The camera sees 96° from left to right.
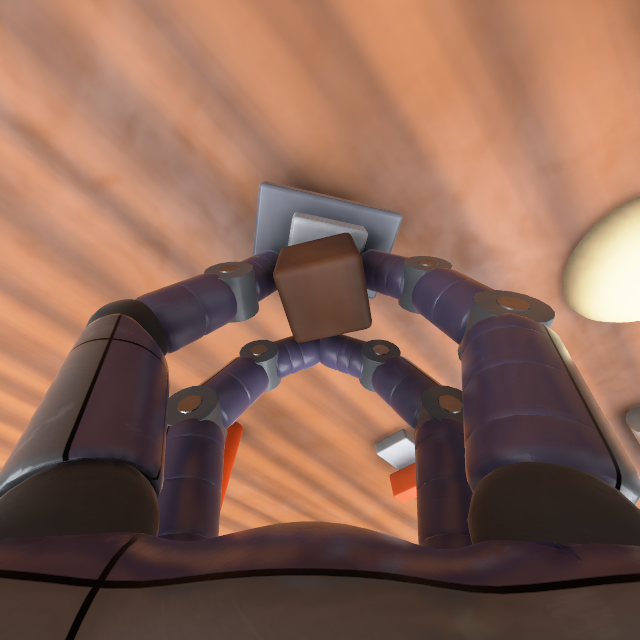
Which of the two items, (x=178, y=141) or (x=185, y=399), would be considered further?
(x=178, y=141)

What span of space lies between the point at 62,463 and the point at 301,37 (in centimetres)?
17.7

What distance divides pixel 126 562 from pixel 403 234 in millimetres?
180

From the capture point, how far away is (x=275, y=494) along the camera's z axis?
328 mm

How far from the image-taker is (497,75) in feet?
0.449

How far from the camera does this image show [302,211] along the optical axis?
139 millimetres

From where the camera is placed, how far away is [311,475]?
1.010 feet

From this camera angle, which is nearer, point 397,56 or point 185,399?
point 185,399

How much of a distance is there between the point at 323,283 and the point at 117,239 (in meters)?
0.151

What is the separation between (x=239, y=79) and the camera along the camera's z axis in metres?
0.138

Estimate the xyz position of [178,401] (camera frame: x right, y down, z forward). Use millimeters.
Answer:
(-55, 32, 111)

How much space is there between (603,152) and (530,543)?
21.0cm

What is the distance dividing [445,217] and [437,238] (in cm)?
1.3

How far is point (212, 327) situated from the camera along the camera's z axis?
0.104 meters

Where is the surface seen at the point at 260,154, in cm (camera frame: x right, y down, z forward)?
(-3.2, -9.0, 15.4)

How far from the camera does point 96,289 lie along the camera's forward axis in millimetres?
196

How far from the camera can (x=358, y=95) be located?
0.141 m

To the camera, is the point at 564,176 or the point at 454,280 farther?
the point at 564,176

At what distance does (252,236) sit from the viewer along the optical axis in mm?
177

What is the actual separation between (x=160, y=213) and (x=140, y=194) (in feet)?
0.044

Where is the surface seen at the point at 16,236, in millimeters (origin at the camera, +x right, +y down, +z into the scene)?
(-189, -52, 177)

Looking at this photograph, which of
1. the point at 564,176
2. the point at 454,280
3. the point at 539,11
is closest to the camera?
the point at 454,280

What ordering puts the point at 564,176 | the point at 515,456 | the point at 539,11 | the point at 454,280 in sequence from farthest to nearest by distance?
the point at 564,176 > the point at 539,11 > the point at 454,280 > the point at 515,456
